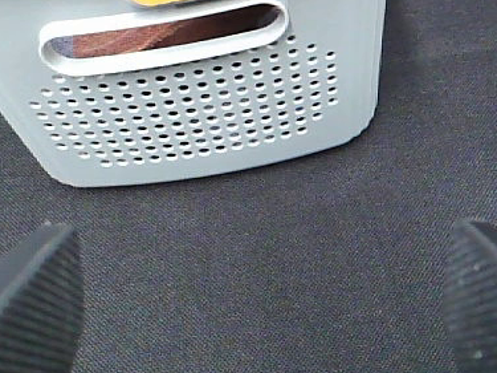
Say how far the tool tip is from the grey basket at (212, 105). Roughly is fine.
About 251 mm
